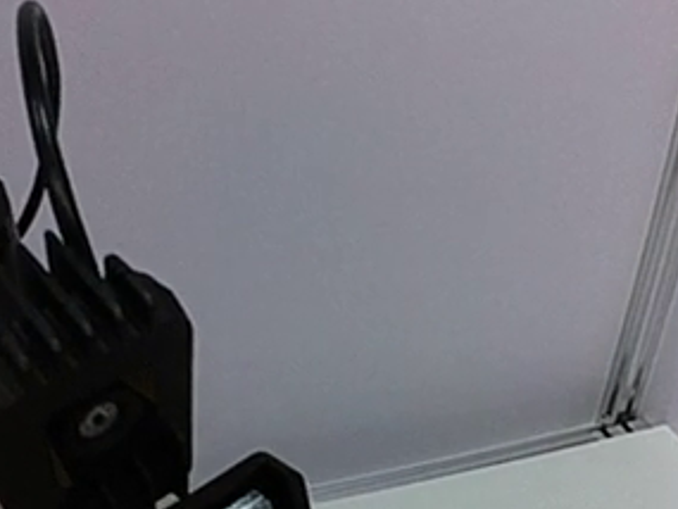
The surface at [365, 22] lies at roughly 574 mm from the camera.
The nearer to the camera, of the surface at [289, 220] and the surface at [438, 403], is the surface at [289, 220].
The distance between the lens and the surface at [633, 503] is 683 mm.
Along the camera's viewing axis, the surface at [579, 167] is 698 mm out.
